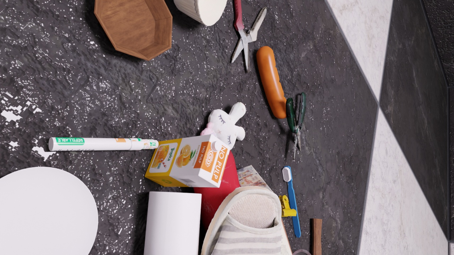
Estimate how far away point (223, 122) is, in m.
0.566
